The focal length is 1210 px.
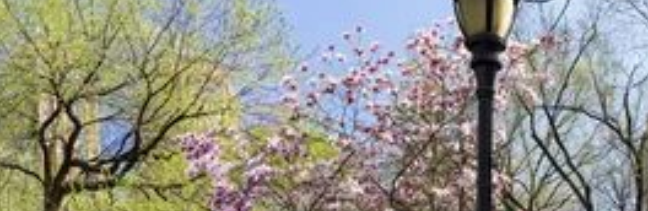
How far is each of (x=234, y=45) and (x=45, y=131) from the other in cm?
315

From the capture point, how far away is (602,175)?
77.2 ft

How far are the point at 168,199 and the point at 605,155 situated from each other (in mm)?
9335

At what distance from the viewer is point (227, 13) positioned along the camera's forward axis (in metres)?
17.7

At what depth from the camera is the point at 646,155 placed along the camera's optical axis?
73.6 ft

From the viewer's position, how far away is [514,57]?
18.1 m

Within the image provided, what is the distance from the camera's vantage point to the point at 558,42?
1961 centimetres

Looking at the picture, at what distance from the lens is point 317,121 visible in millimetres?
16936

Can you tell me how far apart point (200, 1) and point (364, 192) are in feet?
12.8

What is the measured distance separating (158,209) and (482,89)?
12892 mm

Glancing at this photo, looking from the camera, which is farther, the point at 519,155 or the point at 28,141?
the point at 519,155

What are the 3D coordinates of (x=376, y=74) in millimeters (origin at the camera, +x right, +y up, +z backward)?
(738, 427, -16922)

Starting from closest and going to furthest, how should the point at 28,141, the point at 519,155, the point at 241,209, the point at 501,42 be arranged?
1. the point at 501,42
2. the point at 241,209
3. the point at 28,141
4. the point at 519,155

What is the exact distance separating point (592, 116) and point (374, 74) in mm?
5140

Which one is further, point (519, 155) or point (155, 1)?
point (519, 155)

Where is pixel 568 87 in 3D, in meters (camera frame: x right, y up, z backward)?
(4.35, 0.33, -21.48)

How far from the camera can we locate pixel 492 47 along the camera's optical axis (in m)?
5.99

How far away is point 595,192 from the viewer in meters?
24.2

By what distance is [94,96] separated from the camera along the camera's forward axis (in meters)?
17.5

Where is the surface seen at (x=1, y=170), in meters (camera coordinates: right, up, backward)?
(-5.06, -1.02, -19.19)

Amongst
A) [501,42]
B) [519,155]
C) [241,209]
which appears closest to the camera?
[501,42]

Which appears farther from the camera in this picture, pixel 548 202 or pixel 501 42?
pixel 548 202

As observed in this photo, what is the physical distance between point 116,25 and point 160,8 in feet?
2.64
